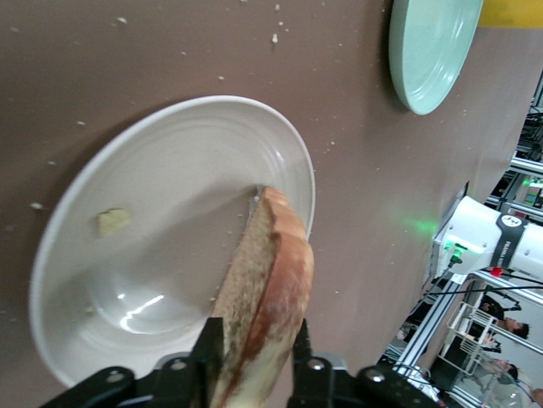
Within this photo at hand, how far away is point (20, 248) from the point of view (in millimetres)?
161

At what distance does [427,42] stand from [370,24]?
11.5cm

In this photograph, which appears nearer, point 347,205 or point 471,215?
point 347,205

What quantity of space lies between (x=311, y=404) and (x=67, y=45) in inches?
6.57

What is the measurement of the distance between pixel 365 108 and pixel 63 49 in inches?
10.83

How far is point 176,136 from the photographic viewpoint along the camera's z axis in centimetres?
19.1

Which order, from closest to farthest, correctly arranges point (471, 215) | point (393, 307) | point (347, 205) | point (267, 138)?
point (267, 138) < point (347, 205) < point (393, 307) < point (471, 215)

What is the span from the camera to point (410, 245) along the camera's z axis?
648mm

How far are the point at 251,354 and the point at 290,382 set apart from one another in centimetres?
34.9

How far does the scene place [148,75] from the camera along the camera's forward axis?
0.177 m

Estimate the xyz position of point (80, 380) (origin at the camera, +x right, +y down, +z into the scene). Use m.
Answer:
(-0.103, 0.095, 0.184)

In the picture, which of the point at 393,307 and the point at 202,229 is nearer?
the point at 202,229

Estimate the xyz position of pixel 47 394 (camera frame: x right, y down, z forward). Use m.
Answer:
(-0.128, 0.109, 0.195)

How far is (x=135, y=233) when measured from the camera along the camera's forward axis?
195mm

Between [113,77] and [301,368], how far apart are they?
0.154m

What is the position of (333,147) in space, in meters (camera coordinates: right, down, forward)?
(0.059, -0.054, 0.328)

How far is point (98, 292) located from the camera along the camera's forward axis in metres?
0.189

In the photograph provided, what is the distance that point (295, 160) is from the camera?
27.0 cm

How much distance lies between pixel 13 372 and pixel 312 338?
0.345m

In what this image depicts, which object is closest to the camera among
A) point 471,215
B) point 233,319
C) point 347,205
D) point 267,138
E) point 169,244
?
point 233,319

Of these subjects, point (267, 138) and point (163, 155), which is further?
point (267, 138)

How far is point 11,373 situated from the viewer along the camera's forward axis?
0.176 m

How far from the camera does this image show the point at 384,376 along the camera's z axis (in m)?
0.105
